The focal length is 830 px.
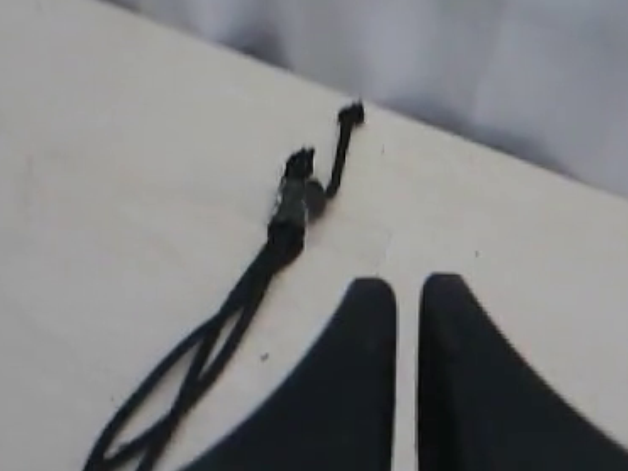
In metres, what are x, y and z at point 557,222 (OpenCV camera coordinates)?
(0.163, -0.008, 0.552)

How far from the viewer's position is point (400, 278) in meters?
0.516

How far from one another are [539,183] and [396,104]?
0.117 metres

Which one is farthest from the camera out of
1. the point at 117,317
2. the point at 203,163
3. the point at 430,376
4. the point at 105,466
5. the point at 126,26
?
the point at 126,26

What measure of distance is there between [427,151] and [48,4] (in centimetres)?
30.8

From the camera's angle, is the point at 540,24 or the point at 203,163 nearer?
the point at 540,24

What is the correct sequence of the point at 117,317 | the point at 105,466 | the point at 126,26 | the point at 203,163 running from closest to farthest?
the point at 105,466
the point at 117,317
the point at 203,163
the point at 126,26

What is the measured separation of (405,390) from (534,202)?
169 millimetres

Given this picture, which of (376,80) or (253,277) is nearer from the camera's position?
(253,277)

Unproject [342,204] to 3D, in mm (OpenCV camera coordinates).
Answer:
(19, -20, 546)

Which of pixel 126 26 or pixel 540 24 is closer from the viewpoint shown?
pixel 540 24

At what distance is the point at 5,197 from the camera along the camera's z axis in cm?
53.0

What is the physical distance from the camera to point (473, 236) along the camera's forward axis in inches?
21.24

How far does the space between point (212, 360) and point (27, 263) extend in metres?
0.124

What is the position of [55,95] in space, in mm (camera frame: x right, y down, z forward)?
(-177, -96, 582)

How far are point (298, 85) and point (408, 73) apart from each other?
8.4 cm

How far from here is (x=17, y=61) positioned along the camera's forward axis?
0.598 metres

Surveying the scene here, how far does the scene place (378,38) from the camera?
1.837 feet

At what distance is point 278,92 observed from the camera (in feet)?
1.974

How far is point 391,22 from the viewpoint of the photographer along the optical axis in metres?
0.545

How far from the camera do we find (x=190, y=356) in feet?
1.563

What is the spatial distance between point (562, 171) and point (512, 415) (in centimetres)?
53.0

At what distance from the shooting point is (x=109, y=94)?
587mm
